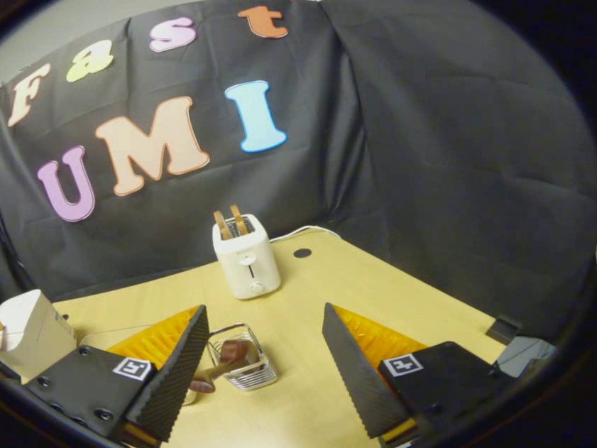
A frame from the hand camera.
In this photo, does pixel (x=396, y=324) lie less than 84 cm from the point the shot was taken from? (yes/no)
Yes
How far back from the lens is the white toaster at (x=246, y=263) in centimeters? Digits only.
47.7
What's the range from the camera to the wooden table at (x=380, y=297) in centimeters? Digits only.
47.9
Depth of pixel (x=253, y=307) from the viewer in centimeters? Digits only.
50.7
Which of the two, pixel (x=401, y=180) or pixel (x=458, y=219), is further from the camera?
pixel (x=401, y=180)
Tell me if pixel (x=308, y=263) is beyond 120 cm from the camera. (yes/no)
No
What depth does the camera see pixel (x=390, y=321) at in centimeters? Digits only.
39.7
